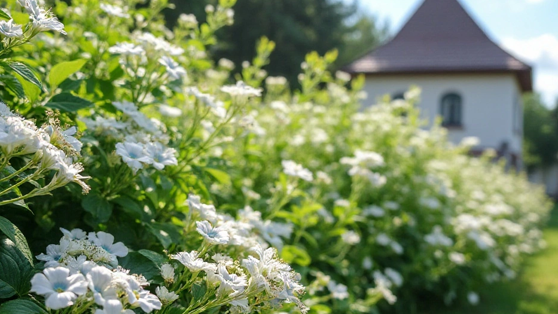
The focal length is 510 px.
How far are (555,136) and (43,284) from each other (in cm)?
3659

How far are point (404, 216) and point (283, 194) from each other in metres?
1.53

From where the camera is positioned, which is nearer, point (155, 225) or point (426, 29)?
point (155, 225)

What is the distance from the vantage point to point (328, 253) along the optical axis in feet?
9.48

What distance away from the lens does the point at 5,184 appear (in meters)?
1.34

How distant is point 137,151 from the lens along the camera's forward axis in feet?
4.72

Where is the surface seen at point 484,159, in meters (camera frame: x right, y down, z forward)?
(2.85, 0.04, 6.94)

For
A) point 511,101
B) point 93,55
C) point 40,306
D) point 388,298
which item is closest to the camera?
point 40,306

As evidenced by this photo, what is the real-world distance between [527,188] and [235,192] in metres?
9.62

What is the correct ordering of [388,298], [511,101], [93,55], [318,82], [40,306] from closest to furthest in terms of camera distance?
[40,306] < [93,55] < [388,298] < [318,82] < [511,101]

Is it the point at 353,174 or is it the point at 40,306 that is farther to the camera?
the point at 353,174

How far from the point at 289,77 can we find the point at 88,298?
21260mm

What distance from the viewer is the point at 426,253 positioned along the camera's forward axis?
361cm

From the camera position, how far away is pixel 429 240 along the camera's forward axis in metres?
3.55

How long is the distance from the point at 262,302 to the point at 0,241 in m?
0.64

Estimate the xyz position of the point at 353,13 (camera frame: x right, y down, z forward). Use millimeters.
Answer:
(3665, -7003, 24979)

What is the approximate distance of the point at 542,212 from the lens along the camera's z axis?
10426 millimetres

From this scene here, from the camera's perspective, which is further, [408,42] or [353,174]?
[408,42]

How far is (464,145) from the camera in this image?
517 cm

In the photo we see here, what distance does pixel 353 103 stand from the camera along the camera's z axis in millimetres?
3721

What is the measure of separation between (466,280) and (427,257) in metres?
0.65

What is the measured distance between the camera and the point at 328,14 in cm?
2372

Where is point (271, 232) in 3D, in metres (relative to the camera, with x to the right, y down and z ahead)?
(-0.03, 0.29, 1.98)
